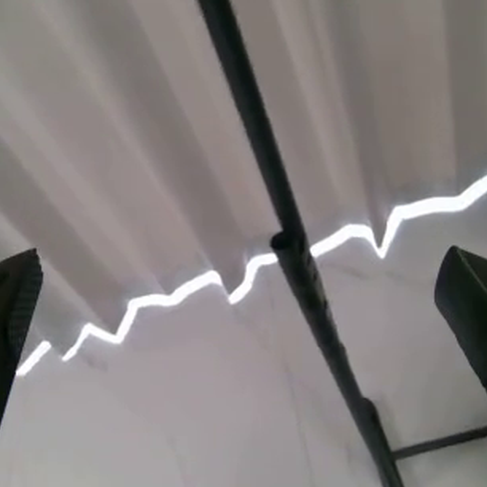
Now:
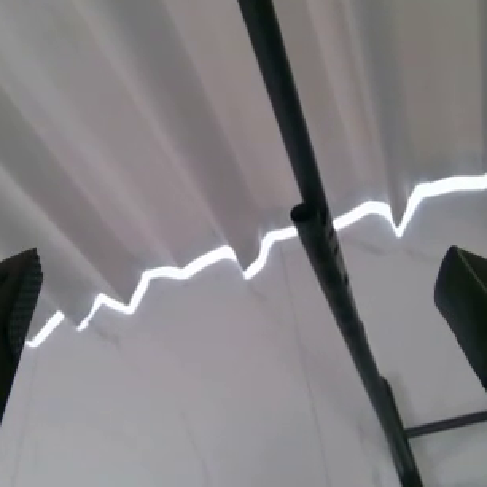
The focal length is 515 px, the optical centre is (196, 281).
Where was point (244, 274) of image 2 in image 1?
[229, 299]
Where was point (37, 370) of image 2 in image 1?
[26, 399]
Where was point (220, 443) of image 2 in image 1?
[209, 469]
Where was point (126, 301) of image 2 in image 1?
[113, 330]
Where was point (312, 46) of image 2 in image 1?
[290, 78]
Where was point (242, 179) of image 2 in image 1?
[226, 205]
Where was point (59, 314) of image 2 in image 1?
[46, 344]
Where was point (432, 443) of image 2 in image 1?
[419, 464]
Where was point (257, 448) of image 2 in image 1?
[245, 473]
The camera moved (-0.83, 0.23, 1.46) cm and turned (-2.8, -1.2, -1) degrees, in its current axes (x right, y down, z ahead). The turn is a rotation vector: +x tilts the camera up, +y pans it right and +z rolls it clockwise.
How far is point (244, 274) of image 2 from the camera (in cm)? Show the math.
Same point in image 1: (229, 299)
Lens distortion: small
Corrected for the turn = (229, 299) rotated by (2.8, 1.2, 1) degrees = (240, 275)
Disparity in x = 240 - 244 = -4 px, too small to triangulate
Depth by eye ≈ 144.7 cm
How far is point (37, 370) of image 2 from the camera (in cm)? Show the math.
Same point in image 1: (26, 399)
Lens distortion: small
Corrected for the turn = (26, 399) rotated by (2.8, 1.2, 1) degrees = (38, 369)
Disparity in x = 38 - 37 = 1 px, too small to triangulate
Depth by eye ≈ 154.6 cm
